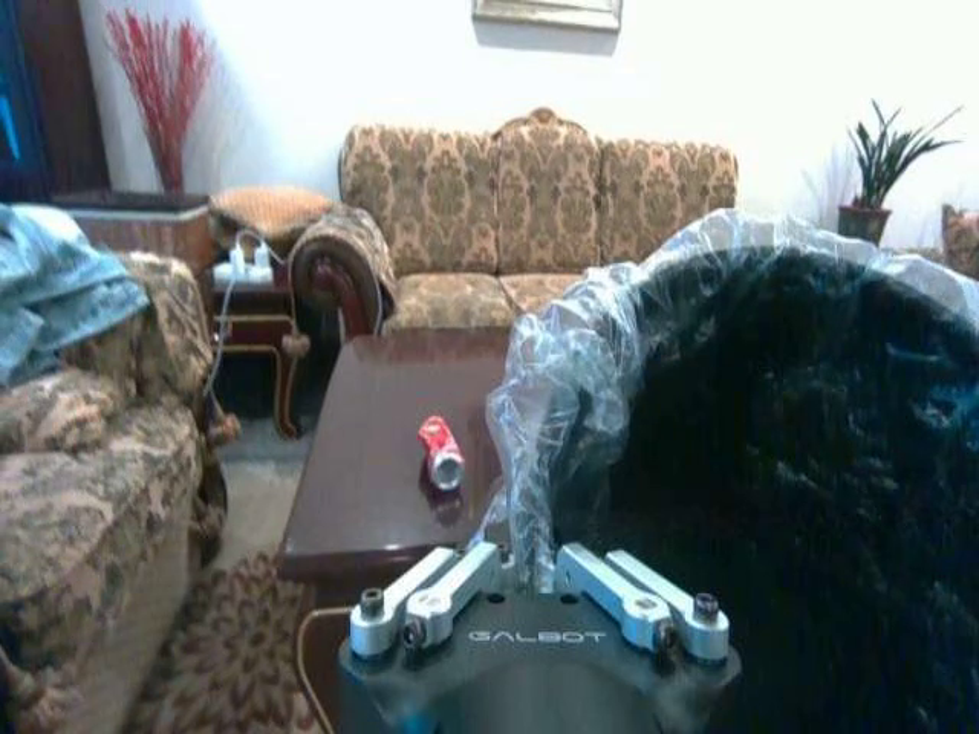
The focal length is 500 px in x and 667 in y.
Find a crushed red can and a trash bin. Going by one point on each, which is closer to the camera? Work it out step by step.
Crushed red can: at (444, 457), depth: about 86.4 cm
Trash bin: at (742, 409), depth: about 25.6 cm
Depths: 25.6 < 86.4
Answer: trash bin
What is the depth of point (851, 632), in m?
0.239
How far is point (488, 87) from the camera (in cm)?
264.9
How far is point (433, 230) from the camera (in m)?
2.435
